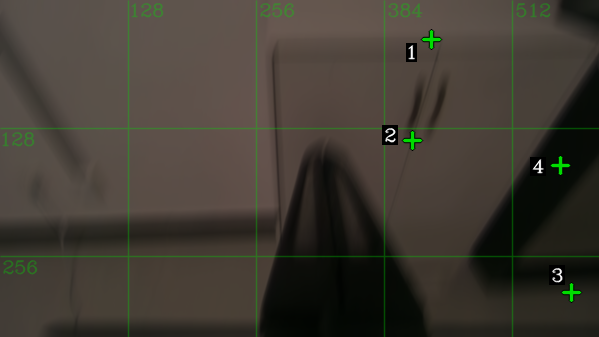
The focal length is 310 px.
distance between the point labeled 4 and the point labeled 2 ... 34.5 centimeters
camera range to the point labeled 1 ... 36.7 centimeters
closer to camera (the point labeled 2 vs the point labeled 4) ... the point labeled 2
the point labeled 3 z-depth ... 84.1 centimeters
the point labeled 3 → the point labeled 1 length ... 90.3 centimeters
